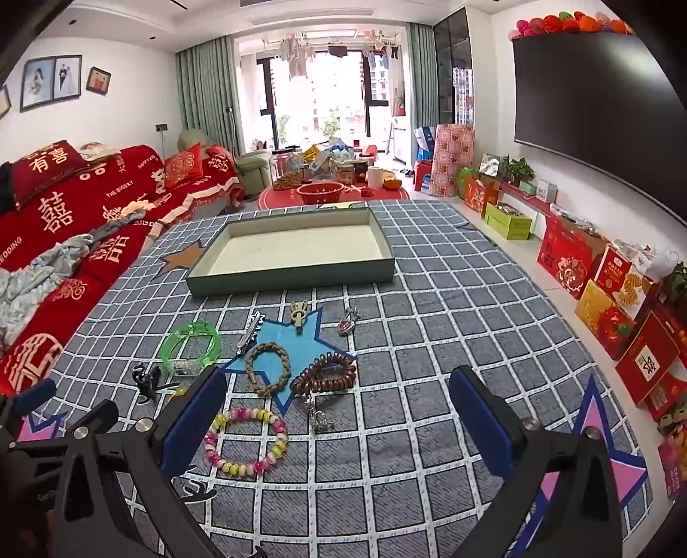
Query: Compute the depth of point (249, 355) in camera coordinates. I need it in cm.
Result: 25.5
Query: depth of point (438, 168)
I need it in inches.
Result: 91.7
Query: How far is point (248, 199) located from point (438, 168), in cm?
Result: 201.5
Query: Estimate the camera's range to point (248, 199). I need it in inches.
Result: 103.2
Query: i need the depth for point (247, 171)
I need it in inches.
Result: 92.6
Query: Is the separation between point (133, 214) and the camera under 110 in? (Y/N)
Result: Y.
